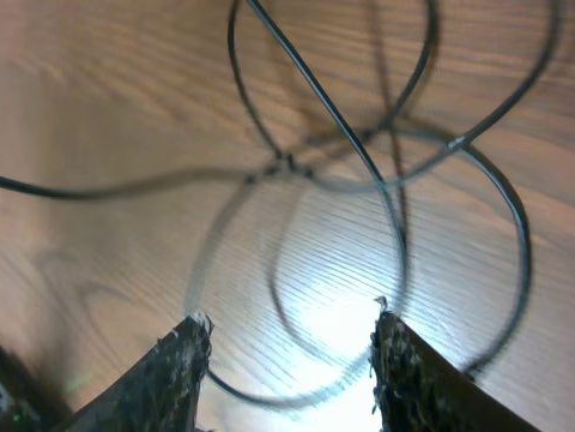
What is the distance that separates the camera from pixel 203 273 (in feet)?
1.087

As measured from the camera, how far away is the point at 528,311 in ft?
0.702

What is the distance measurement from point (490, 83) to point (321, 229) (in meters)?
0.134

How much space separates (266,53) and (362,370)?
0.769 feet

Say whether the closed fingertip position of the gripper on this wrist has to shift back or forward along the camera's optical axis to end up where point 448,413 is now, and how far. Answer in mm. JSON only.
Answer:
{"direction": "back", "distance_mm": 39}

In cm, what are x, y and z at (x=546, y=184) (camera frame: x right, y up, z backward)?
(13.6, 1.7, -20.6)

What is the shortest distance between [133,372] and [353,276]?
20.9 centimetres

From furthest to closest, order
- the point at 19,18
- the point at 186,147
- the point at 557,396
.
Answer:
the point at 19,18
the point at 186,147
the point at 557,396

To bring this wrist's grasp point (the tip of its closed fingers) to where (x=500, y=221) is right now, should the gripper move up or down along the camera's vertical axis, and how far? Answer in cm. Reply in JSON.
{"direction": "up", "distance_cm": 3.1}

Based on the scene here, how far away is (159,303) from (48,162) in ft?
0.742

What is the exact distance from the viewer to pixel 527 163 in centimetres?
20.9

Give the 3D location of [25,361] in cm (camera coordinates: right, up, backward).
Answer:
(-34.8, -19.4, -50.5)

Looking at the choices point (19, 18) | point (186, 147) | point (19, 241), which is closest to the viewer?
point (186, 147)

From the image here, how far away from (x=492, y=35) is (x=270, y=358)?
0.853 feet

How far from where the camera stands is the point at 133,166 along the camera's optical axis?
36.6 centimetres

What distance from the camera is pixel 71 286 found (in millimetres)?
435

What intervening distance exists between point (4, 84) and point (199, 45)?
1.082 ft

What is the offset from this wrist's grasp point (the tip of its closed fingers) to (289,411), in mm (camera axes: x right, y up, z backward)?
(4, -115, -203)

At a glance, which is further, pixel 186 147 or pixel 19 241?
pixel 19 241

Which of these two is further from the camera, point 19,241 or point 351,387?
point 19,241

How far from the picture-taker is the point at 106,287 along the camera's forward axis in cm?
40.3

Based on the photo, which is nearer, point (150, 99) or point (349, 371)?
point (349, 371)

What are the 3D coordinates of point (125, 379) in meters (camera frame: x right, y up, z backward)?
(-0.028, -0.028, -0.065)

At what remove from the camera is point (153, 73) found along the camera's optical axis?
0.343m

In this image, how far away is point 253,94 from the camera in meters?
0.292

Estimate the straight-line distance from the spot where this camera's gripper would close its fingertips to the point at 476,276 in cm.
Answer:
17.1

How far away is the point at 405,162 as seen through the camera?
24.1cm
